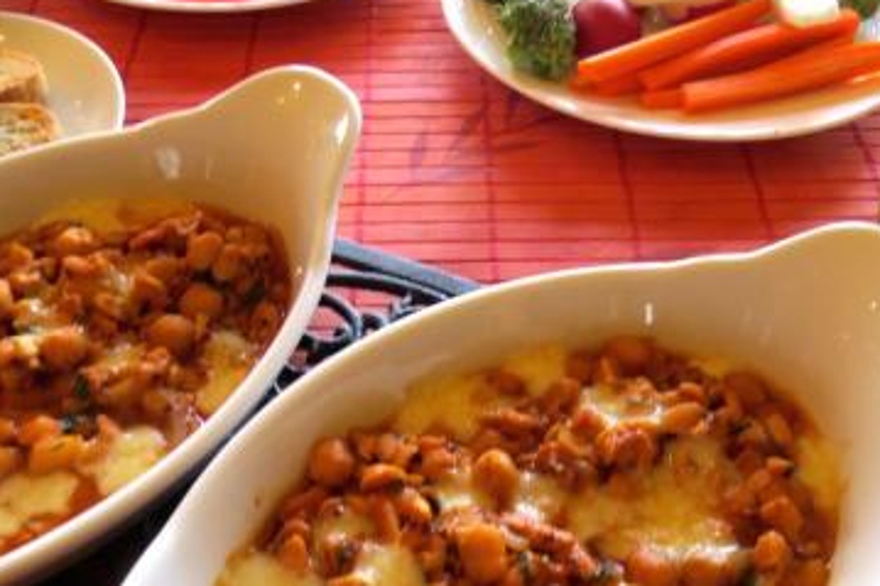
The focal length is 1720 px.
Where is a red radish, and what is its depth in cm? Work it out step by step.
Location: (604, 23)
Endpoints: (577, 33), (641, 15)
Span in pixels = √((641 - 577)² + (33 - 15)²) = 66 px
Actual span ≈ 2.7 cm
Distance = focal length × actual span / span in pixels = 1720 × 2.7 / 66 = 70.4 cm
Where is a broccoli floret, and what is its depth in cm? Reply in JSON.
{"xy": [540, 23], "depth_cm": 70.0}
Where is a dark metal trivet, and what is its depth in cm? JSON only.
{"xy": [126, 545], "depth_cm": 52.1}
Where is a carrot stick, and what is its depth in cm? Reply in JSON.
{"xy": [792, 74], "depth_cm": 69.5}
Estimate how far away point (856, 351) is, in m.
0.503
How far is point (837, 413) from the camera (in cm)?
50.7
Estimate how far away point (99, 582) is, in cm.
51.6
